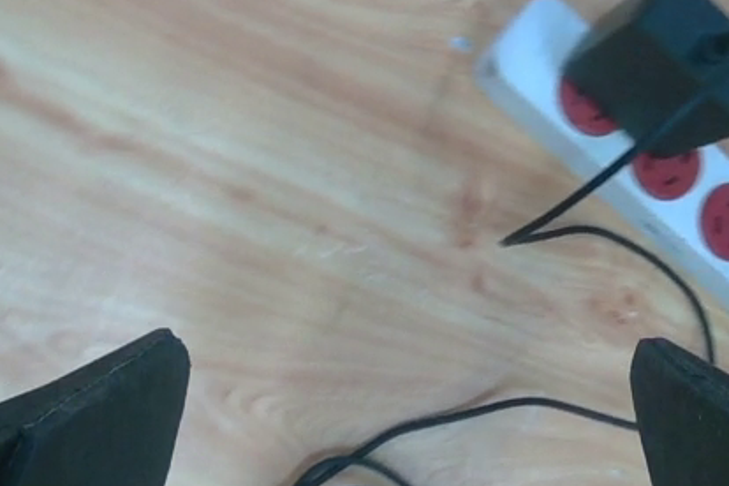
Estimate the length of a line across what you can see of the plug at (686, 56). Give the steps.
Real size ≈ 6.2 cm
Edges: (624, 127), (725, 12)
Size in pixels = sqrt((725 - 624)^2 + (127 - 12)^2) = 153 px
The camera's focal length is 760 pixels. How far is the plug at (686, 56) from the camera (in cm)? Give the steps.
Depth = focal length * real size / size in pixels = 760 * 6.2 / 153 = 30.8 cm
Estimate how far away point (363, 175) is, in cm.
34.2
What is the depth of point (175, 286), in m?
0.321
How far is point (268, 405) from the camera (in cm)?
32.8
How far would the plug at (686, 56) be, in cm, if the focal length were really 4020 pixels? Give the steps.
Depth = focal length * real size / size in pixels = 4020 * 6.2 / 153 = 162.9 cm
